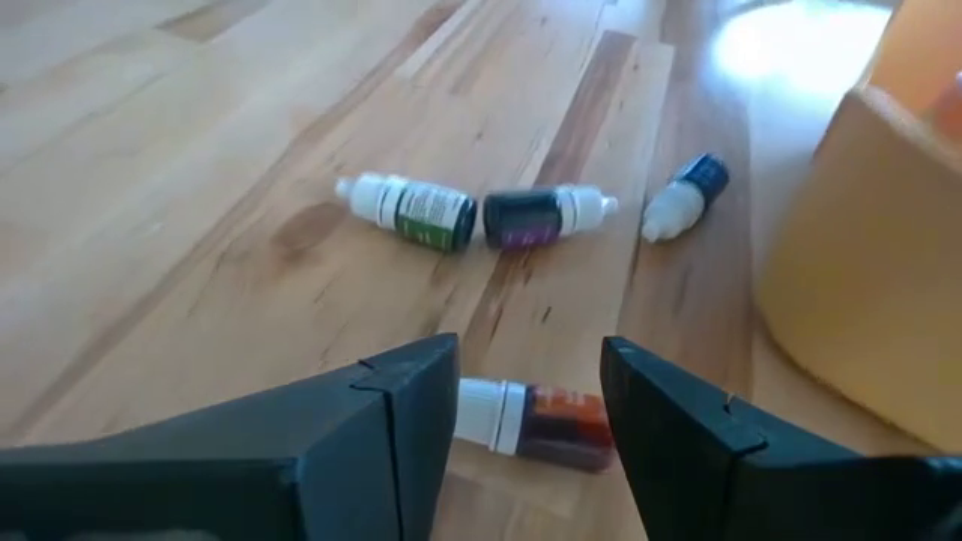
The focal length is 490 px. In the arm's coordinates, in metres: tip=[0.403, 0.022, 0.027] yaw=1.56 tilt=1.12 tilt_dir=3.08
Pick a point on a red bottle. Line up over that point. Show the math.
Red bottle: at (537, 418)
Spot straight below the gripper: (525, 395)
Offset right in the image ≈ 0.002 m
Offset up in the image ≈ -0.005 m
Image right, in the arm's axes = (cos(yaw), sin(yaw)) = (cos(1.56), sin(1.56)) = (0.011, 1.000)
Image up, in the arm's axes = (-sin(yaw), cos(yaw)) = (-1.000, 0.011)
Move = offset right × image right + offset up × image up = 0.002 × (0.011, 1.000) + (-0.005) × (-1.000, 0.011) = (0.005, 0.002) m
New position = tip + move = (0.403, 0.022) + (0.005, 0.002) = (0.408, 0.024) m
Length of the move = √(0.005² + 0.002²) = 0.005 m
Lined up before moving (within 0.02 m)? 0.005 < 0.02, so yes
